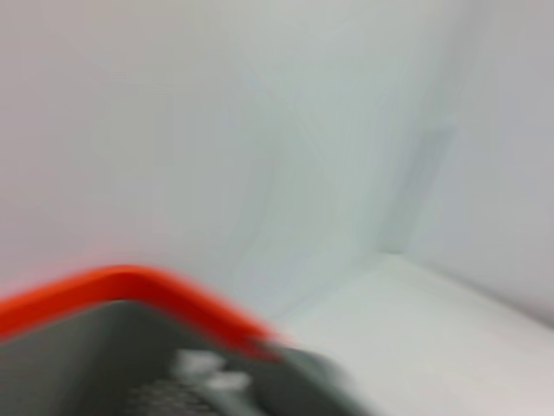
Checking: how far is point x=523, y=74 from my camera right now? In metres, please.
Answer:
Close to 0.671 metres.
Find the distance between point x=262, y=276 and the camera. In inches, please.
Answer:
I'd estimate 20.6 inches.
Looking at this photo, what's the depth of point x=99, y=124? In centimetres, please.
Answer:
It's 30.6 centimetres away.
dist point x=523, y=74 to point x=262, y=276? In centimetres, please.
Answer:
Looks like 42.9 centimetres.
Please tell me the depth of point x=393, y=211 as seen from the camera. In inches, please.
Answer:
Estimated at 28.1 inches.
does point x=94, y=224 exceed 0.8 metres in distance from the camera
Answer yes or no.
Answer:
No
